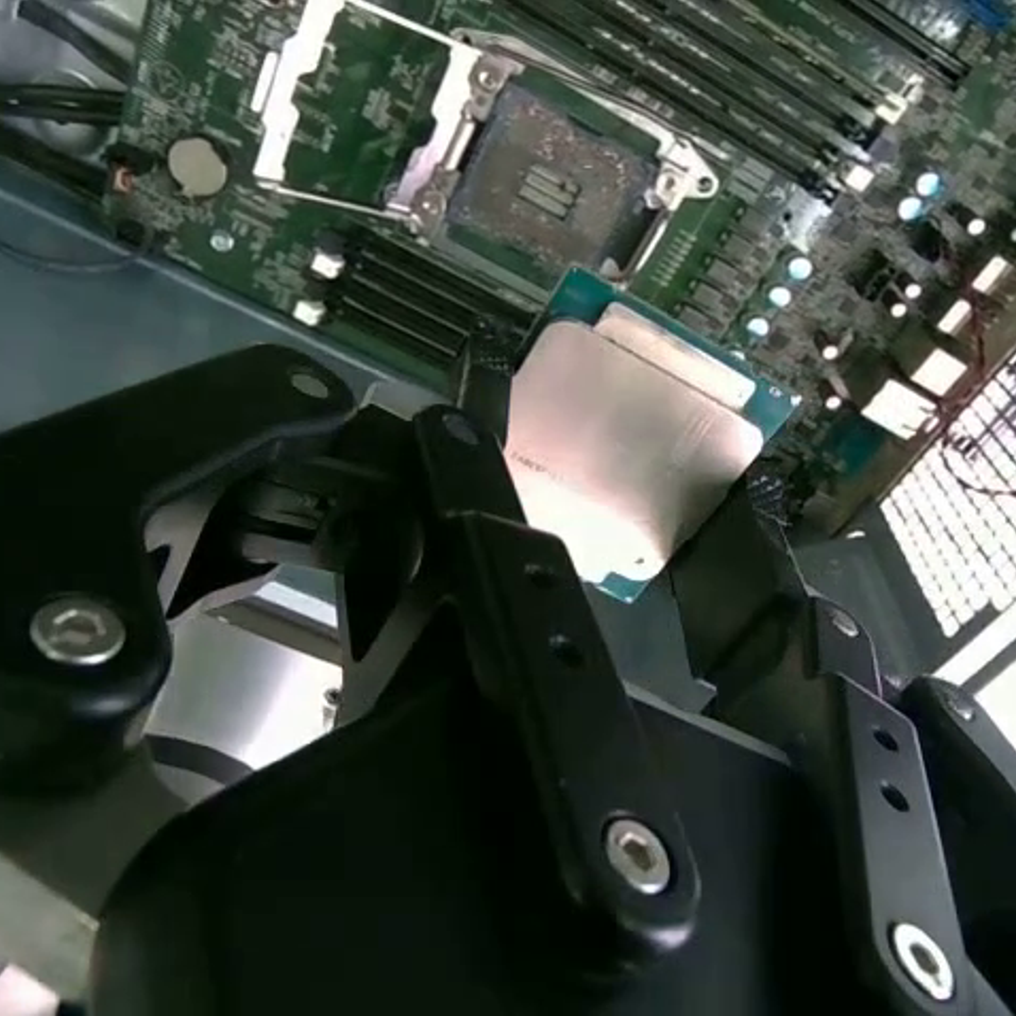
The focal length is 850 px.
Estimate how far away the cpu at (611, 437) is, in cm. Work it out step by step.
True span ~ 4.3 cm
Edges: (514, 374), (715, 505)
Span in pixels = sqrt((715 - 514)**2 + (505 - 374)**2) = 240 px
Depth = focal length * true span / span in pixels = 850 * 4.3 / 240 = 15.2 cm
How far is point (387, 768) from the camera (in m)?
0.069
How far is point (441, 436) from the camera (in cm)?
10.7
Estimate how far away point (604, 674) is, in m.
0.079
